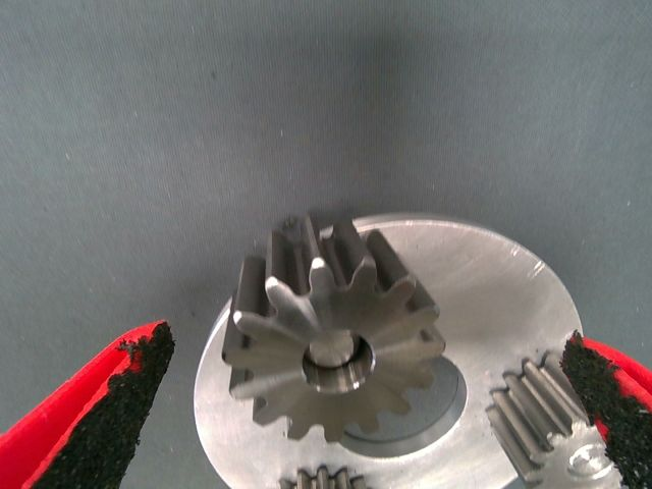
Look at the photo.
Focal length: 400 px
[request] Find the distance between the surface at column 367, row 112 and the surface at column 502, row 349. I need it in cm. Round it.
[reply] 9 centimetres.
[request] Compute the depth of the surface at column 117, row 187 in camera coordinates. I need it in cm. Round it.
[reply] 11 centimetres.
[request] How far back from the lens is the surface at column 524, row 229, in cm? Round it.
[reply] 13 centimetres.
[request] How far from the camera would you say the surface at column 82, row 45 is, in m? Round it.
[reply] 0.09 metres.
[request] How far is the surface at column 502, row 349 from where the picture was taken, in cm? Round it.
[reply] 13 centimetres.
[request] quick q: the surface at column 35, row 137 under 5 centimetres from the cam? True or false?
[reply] False.
